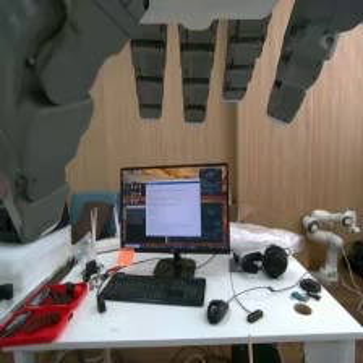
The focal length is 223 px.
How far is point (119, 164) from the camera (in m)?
2.669
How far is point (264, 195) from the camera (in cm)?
247.0
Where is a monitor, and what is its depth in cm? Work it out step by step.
Location: (174, 211)
Endpoints: (121, 218), (227, 215)
Span in the image = √((227 − 121)² + (218 − 215)²) = 106 px
Physical span ≈ 51.4 cm
Distance = focal length × physical span ÷ span in the image = 223 × 51.4 ÷ 106 = 108.1 cm
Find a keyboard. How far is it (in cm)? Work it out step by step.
Location: (154, 290)
Endpoints: (106, 286), (205, 292)
Span in the image = √((205 − 106)² + (292 − 286)²) = 99 px
Physical span ≈ 42.5 cm
Distance = focal length × physical span ÷ span in the image = 223 × 42.5 ÷ 99 = 95.7 cm
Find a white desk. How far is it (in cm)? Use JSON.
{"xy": [242, 326], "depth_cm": 74.1}
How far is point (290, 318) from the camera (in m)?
0.763
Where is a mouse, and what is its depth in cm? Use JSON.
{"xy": [217, 312], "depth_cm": 76.7}
